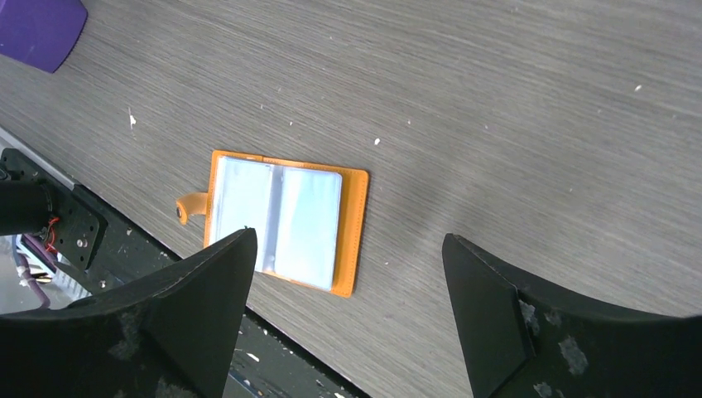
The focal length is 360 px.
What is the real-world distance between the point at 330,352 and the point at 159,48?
1.130 feet

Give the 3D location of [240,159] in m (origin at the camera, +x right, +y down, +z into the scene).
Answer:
(-0.102, -0.037, 0.324)

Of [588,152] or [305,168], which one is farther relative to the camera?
[305,168]

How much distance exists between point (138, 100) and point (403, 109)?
0.949ft

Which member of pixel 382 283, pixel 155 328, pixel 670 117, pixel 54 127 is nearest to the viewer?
pixel 155 328

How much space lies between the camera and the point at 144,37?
373mm

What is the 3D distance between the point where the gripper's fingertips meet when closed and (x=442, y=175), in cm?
14.2

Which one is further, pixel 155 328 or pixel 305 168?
pixel 305 168

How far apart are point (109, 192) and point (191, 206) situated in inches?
5.86

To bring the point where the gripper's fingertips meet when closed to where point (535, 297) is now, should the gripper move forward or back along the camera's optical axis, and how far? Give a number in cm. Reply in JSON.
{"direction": "back", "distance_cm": 7.0}

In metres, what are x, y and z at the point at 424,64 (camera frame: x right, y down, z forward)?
(0.054, -0.103, 0.270)

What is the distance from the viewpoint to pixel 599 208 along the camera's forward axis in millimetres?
233

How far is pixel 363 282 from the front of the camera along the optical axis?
294mm

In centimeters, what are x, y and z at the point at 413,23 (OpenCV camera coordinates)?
(4.6, -13.5, 27.2)

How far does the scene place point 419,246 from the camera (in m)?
0.276

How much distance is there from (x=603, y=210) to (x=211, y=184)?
320 mm

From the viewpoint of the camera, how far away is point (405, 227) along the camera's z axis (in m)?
0.280

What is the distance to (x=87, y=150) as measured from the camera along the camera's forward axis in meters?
0.413

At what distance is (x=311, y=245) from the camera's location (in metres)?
0.293

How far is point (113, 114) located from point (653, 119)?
0.487 meters

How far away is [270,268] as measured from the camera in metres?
0.315

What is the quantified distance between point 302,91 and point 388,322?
0.206 m

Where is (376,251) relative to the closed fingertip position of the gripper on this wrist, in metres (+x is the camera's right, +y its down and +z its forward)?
(0.022, 0.024, 0.140)

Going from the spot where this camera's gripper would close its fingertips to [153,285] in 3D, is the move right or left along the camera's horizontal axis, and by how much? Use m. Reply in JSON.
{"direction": "left", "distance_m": 0.046}

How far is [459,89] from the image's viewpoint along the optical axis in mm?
262

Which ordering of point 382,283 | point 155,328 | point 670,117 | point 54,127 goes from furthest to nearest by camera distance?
point 54,127 → point 382,283 → point 670,117 → point 155,328
